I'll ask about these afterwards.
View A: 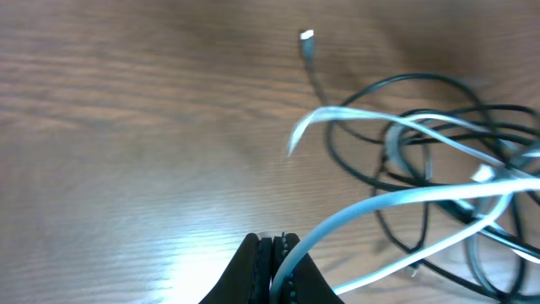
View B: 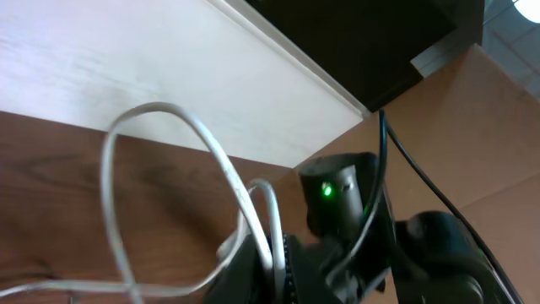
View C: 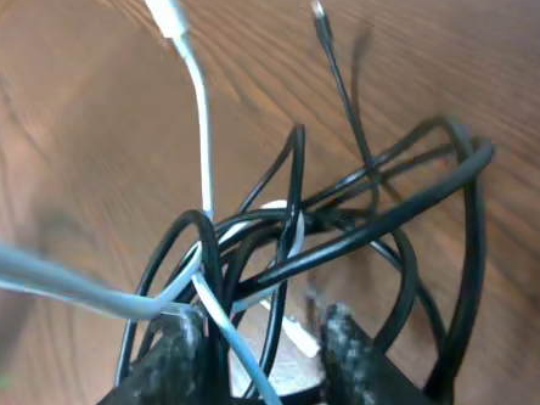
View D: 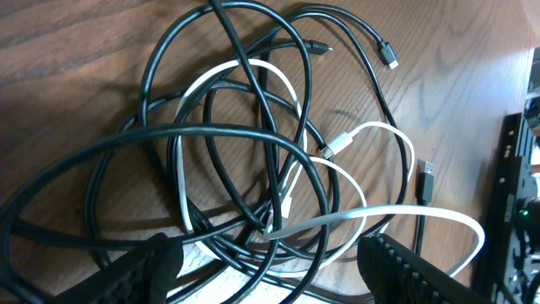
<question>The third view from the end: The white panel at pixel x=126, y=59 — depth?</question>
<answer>45.2 cm</answer>
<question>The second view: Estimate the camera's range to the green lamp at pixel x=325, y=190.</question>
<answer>21.8 cm</answer>
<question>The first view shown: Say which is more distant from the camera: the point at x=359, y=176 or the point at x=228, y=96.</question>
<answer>the point at x=359, y=176</answer>
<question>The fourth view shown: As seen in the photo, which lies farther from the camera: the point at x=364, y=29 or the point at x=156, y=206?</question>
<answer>the point at x=364, y=29</answer>
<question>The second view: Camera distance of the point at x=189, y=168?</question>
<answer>70.6 cm</answer>
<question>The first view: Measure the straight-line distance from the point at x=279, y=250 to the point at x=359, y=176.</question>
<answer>29.7 cm</answer>
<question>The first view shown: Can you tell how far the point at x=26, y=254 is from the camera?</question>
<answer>25.4 cm</answer>
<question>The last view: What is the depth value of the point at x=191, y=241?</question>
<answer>13.5 cm</answer>
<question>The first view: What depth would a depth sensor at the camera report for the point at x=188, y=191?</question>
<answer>29.6 cm</answer>
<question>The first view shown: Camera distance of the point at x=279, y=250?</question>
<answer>8.2 cm</answer>
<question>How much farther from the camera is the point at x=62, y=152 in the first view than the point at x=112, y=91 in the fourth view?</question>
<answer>12.9 cm</answer>
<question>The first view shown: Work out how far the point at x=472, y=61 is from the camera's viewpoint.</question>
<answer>41.4 cm</answer>
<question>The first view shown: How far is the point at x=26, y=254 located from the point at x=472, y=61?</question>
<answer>60.7 cm</answer>
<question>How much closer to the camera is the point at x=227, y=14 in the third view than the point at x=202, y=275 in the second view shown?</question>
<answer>15.9 cm</answer>
